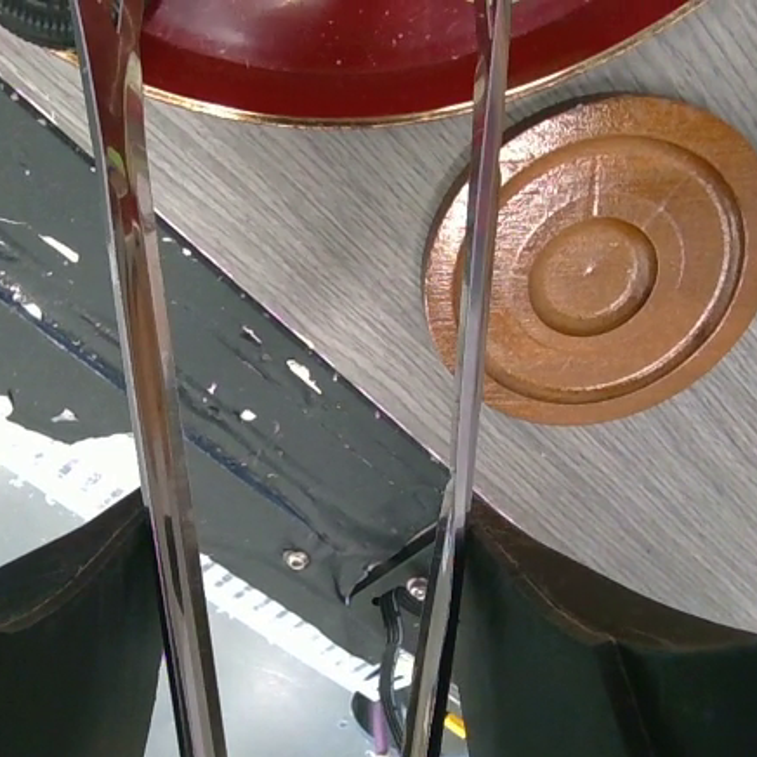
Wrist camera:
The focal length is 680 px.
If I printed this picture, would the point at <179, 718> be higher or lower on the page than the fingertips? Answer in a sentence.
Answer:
In the picture, the point at <179, 718> appears lower than the fingertips.
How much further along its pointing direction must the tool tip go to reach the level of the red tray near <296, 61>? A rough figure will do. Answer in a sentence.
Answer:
In the pointing direction, the distance still to close between the jaws and the red tray near <296, 61> is 5 inches.
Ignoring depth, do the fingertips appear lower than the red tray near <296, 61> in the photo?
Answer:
Yes.
